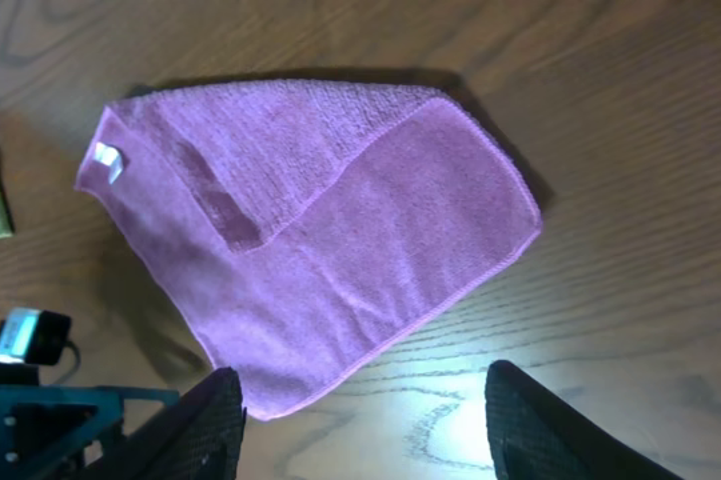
(1) Is it true that the white tag seen at (108, 158) is anywhere but the left half of the image?
Solution: No
(2) A person stands in front of the camera, facing it. Which of their hands, left or right, is farther from the white tag seen at (108, 158)?
Solution: Left
